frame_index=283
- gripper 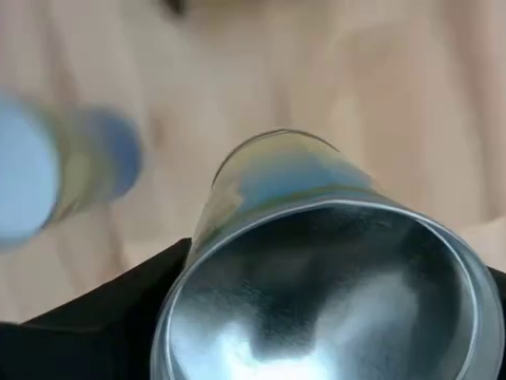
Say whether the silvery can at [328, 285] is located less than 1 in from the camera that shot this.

No.

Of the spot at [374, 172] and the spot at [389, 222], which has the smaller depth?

The spot at [389, 222].

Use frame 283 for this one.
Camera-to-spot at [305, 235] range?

About 3 in.

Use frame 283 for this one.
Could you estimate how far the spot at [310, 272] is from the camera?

About 3 in.

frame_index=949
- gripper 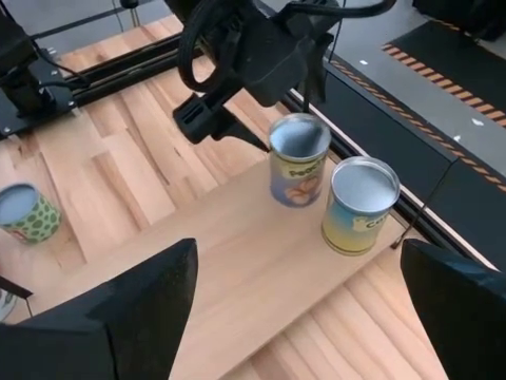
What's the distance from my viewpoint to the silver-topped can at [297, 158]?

About 14 in.

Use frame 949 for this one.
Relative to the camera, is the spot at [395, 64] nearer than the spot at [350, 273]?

No.

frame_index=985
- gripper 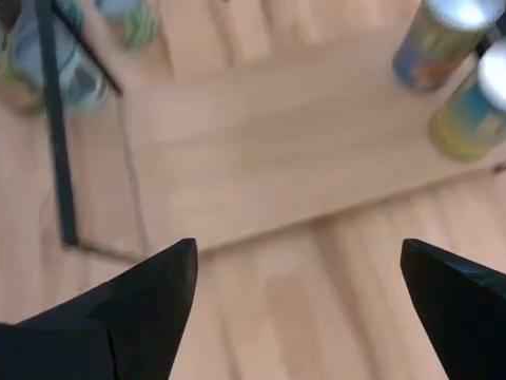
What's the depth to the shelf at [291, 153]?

About 14 in.

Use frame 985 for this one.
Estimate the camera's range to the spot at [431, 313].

About 3 in.

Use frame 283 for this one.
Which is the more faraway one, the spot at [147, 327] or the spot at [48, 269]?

The spot at [48, 269].

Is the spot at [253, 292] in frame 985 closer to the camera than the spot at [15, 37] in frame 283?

No.

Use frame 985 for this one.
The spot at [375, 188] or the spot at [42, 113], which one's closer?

The spot at [375, 188].

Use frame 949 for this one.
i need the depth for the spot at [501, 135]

About 65 in.

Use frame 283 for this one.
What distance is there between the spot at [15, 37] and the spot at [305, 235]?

About 10 in.

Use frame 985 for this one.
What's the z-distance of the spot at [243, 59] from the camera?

About 18 in.

